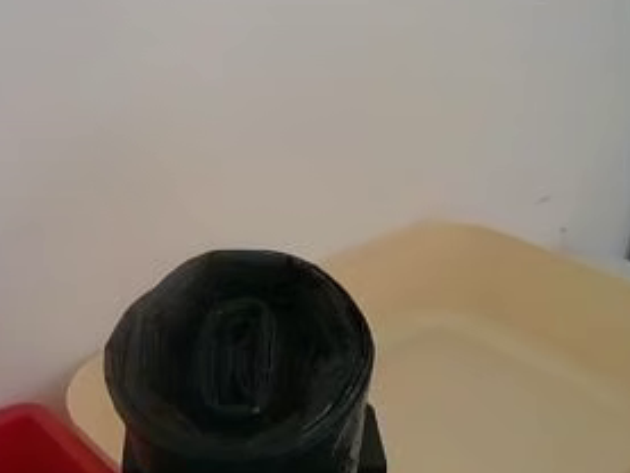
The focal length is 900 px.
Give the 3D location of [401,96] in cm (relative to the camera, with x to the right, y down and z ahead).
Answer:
(5.3, -8.6, 58.8)

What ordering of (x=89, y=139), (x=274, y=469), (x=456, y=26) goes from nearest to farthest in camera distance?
(x=274, y=469) → (x=89, y=139) → (x=456, y=26)

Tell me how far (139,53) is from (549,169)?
1.351 feet

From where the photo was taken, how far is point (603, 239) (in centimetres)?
86.5

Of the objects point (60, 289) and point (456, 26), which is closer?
point (60, 289)

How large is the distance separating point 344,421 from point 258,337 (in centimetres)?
2.0

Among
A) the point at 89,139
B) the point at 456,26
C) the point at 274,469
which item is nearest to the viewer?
the point at 274,469

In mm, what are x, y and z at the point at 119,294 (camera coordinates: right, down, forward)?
(-108, 32, 486)

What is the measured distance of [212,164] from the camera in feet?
1.64

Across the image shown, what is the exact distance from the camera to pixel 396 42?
1.855 ft

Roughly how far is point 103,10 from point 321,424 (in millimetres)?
319

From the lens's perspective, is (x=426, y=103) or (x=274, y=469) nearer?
(x=274, y=469)

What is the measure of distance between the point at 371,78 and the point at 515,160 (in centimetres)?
19.1

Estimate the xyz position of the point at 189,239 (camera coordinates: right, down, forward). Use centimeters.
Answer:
(-7.2, 0.2, 51.1)

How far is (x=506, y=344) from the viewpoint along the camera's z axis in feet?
2.23

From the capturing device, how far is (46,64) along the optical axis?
0.41m

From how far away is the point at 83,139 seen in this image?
43.5cm

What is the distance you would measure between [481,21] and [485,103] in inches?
2.45

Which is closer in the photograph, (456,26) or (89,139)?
(89,139)

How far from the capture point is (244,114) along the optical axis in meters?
0.50

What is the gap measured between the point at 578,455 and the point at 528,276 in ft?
0.47

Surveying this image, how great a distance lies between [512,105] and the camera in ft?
2.22

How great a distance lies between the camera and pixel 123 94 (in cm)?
44.2
